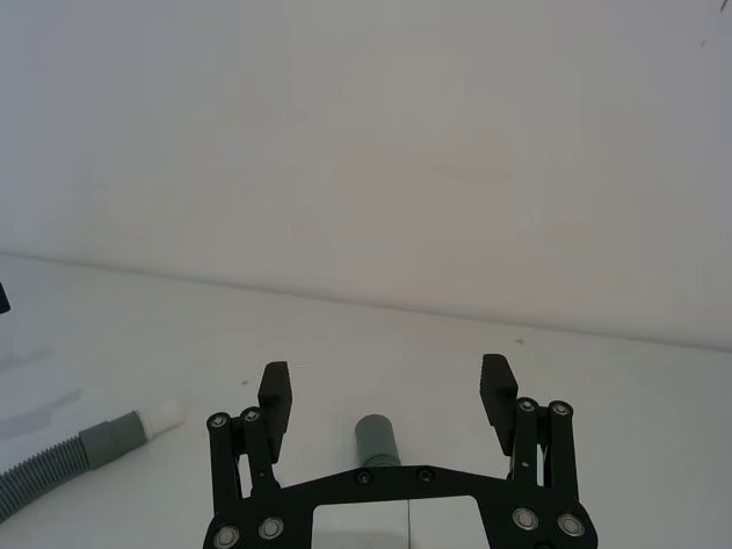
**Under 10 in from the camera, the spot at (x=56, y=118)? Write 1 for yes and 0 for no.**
0

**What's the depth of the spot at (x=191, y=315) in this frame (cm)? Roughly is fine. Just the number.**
48

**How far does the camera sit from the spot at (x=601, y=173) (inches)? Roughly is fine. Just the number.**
17

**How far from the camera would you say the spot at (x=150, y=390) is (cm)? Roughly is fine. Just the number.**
38

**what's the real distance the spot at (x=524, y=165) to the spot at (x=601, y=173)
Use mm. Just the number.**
70

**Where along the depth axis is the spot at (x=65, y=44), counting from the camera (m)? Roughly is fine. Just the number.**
0.46

